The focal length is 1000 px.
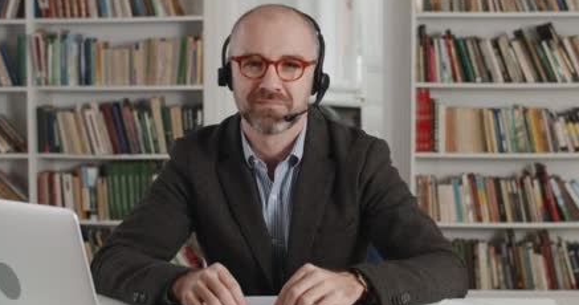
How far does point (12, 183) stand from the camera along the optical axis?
504cm

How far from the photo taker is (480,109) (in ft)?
15.8

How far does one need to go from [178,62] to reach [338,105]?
1520 mm

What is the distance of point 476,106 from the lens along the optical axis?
4970 millimetres

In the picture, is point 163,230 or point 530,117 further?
point 530,117

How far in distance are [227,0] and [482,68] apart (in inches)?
51.5

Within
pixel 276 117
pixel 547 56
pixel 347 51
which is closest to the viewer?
pixel 276 117

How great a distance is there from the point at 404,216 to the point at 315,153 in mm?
244

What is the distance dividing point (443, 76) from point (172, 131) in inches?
53.0

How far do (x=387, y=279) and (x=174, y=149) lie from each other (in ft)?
2.32

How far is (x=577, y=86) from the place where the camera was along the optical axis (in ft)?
15.7

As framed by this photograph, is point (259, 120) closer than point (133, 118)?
Yes

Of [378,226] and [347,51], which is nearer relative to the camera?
[378,226]

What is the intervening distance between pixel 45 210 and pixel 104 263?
2.37 feet

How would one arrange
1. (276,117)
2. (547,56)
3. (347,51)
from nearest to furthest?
(276,117) < (547,56) < (347,51)

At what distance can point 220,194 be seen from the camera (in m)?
2.20

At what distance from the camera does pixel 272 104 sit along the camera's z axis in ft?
6.99

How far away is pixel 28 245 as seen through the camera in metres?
1.35

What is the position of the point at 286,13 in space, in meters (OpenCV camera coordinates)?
(-0.01, -0.30, 2.18)

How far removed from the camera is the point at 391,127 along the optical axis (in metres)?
4.97

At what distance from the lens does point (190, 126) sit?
194 inches

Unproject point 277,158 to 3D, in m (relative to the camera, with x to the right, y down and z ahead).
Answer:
(-0.03, 0.01, 2.26)

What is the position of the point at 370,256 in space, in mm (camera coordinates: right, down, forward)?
(182, 234, 2243)
